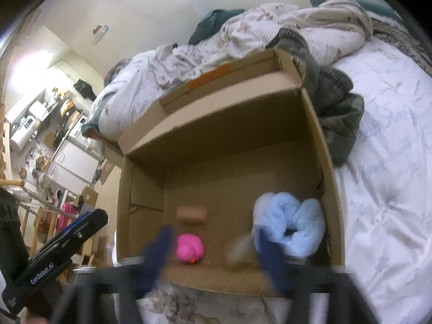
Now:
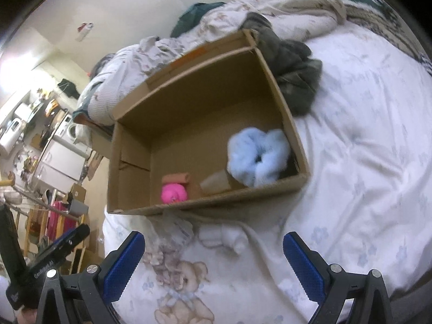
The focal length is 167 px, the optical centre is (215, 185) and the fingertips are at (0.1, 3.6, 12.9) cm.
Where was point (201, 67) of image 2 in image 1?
[228, 107]
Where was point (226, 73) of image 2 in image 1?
[260, 114]
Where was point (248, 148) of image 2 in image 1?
[277, 222]
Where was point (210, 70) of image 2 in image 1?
[239, 109]
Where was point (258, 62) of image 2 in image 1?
[303, 108]
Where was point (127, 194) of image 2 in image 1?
[139, 239]
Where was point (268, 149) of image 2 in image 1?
[300, 228]
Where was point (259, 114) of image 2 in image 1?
[293, 166]
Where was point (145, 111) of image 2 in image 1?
[158, 148]
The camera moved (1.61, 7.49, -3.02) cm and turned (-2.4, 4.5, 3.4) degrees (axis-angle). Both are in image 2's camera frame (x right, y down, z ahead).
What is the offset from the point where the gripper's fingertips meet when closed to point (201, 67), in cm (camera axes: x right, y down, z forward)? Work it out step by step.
Same point in image 1: (228, 107)
Lens distortion: too large to triangulate
Estimated depth ≈ 19.4 cm
Right of the camera ≈ -2.0 cm
Down from the camera ≈ -16.8 cm
Offset = (right, down, depth) - fingertips = (-2.0, -16.8, 19.4) - (0.1, 3.6, 12.9) = (-2.1, -20.4, 6.5) cm
Between the fingers? no
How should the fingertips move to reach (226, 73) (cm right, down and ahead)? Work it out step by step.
Same point in image 1: (260, 114)
Lens distortion: too large to triangulate
Estimated depth ≈ 20.7 cm
Right of the camera ≈ 1.7 cm
Down from the camera ≈ -16.7 cm
Offset = (right, down, depth) - fingertips = (1.7, -16.7, 20.7) - (0.1, 3.6, 12.9) = (1.6, -20.3, 7.8) cm
Between the fingers? no
